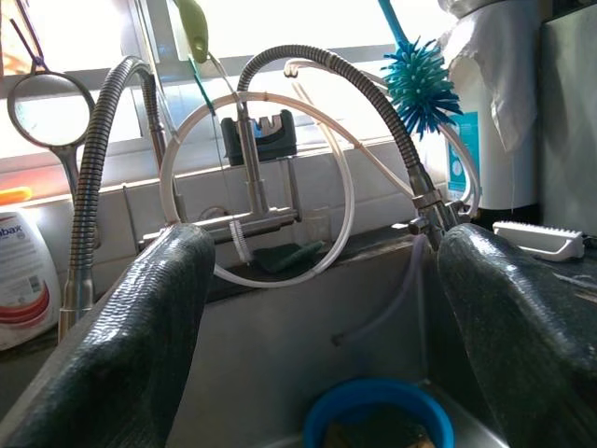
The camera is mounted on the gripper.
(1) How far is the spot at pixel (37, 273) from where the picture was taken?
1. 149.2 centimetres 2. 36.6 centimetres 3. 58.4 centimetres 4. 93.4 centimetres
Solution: 2.
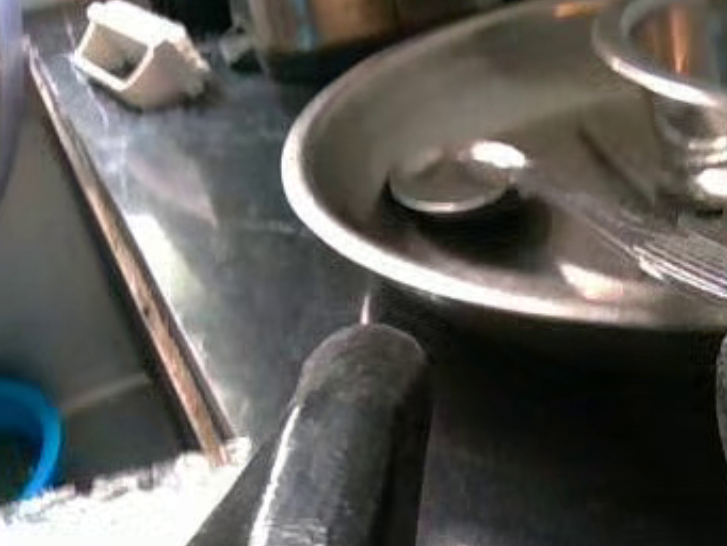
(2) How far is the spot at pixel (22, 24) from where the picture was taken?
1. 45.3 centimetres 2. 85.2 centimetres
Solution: 1.
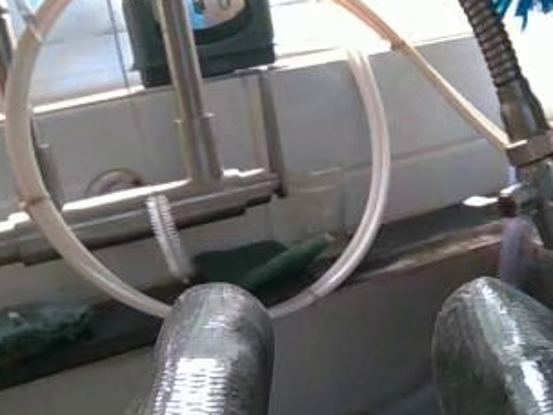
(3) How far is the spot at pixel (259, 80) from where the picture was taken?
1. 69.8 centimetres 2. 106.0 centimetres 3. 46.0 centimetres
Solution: 3.
